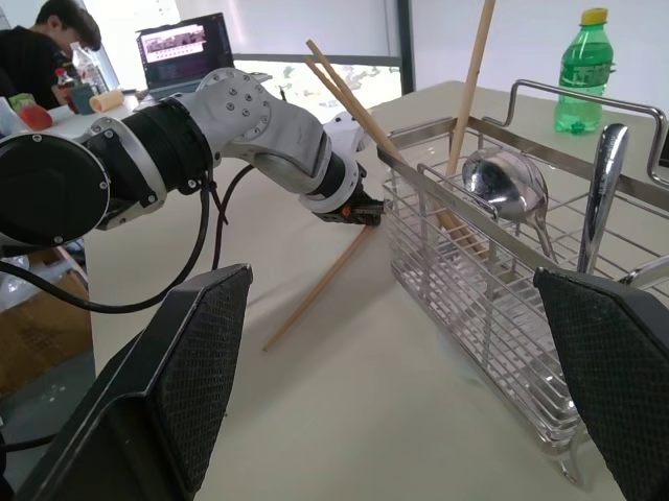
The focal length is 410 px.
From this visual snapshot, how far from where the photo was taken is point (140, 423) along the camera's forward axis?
0.06 m

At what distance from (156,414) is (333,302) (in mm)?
332

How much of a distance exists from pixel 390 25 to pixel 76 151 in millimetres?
1153

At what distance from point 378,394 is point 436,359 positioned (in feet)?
0.17

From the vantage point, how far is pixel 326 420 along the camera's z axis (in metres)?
0.29

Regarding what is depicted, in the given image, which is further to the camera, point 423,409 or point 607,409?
point 423,409

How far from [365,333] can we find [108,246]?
37.8cm

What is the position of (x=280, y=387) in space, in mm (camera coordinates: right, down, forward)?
(-37, 106, 318)

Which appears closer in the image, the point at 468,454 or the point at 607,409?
the point at 607,409

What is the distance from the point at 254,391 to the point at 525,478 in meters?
0.19

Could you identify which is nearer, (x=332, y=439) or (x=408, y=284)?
(x=332, y=439)

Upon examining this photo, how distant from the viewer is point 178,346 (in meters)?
0.06

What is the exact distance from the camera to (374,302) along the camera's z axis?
1.242 ft

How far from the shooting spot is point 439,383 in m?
0.30

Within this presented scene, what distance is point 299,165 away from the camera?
334 millimetres

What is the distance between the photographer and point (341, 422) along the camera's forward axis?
0.28 m

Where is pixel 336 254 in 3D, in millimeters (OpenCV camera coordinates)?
(8, 4, 451)

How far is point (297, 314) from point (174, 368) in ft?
1.05

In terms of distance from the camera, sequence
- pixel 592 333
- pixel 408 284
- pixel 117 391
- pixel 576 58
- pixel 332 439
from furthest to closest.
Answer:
pixel 576 58
pixel 408 284
pixel 332 439
pixel 592 333
pixel 117 391

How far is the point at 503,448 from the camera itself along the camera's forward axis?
251 mm

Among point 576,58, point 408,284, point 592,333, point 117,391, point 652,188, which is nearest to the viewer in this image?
point 117,391

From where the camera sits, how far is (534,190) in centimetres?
23.1

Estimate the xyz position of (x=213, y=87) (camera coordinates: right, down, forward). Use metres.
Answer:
(-0.081, -0.115, 0.289)
